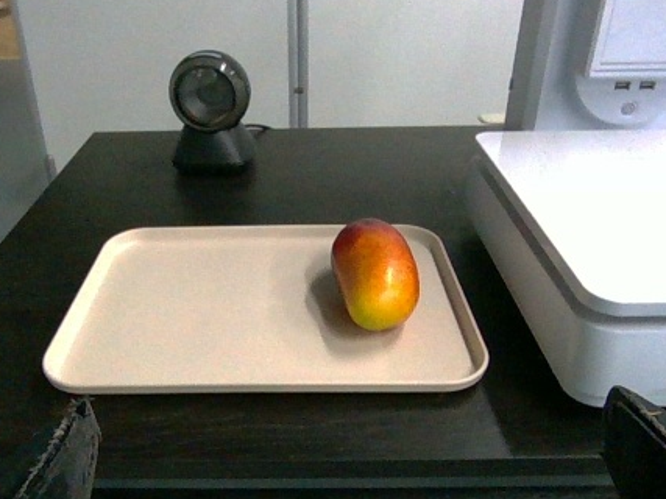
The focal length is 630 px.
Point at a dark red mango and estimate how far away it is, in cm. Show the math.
Location: (375, 273)
Edge pixels: (337, 286), (415, 263)
Span in pixels = sqrt((415 - 337)^2 + (286 - 263)^2) = 81 px
Real span ≈ 5.8 cm
Distance = focal length * real span / span in pixels = 630 * 5.8 / 81 = 45.1 cm
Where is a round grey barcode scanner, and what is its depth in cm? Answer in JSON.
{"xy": [212, 113], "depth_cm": 71.3}
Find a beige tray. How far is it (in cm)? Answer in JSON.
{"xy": [200, 317], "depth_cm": 48.6}
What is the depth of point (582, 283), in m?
0.357
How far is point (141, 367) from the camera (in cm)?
43.5
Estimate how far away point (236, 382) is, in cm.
41.0
